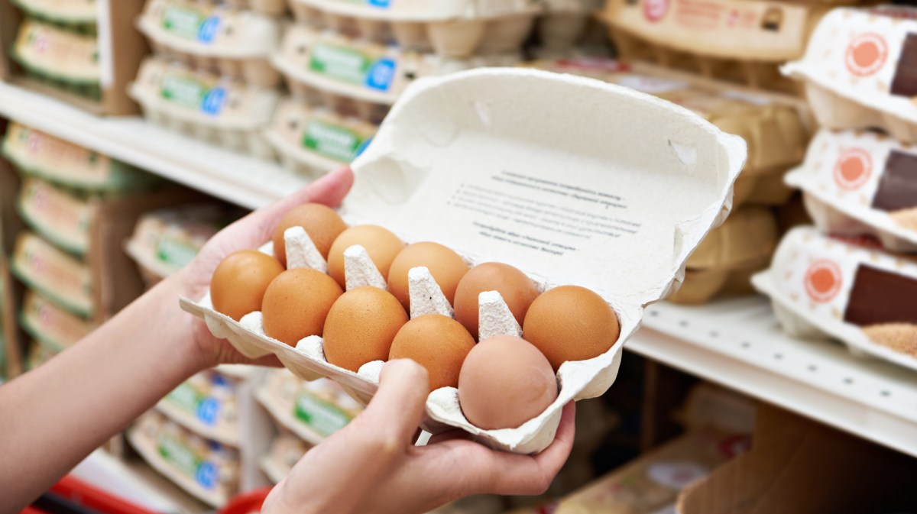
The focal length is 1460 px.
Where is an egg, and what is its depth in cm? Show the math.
Position in the image: (570, 324)
Endpoints: (523, 324), (620, 327)
Size in pixels = sqrt((620 - 523)^2 + (327 - 324)^2) = 97 px
Real size: about 4.3 cm
Distance from the camera = focal length * real size / size in pixels = 1460 * 4.3 / 97 = 64.7 cm
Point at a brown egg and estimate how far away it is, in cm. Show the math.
Position in the image: (505, 383)
Endpoints: (458, 402), (550, 365)
Size in pixels = sqrt((550 - 458)^2 + (402 - 365)^2) = 99 px
Real size: about 4.2 cm
Distance from the camera = focal length * real size / size in pixels = 1460 * 4.2 / 99 = 61.9 cm
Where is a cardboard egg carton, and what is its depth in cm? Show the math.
Position in the image: (516, 211)
Endpoints: (209, 325), (737, 137)
Size in pixels = sqrt((737 - 209)^2 + (325 - 137)^2) = 560 px
Real size: about 28.1 cm
Distance from the camera = focal length * real size / size in pixels = 1460 * 28.1 / 560 = 73.3 cm
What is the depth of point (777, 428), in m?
0.85
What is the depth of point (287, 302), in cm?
68.4
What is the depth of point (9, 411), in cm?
74.7
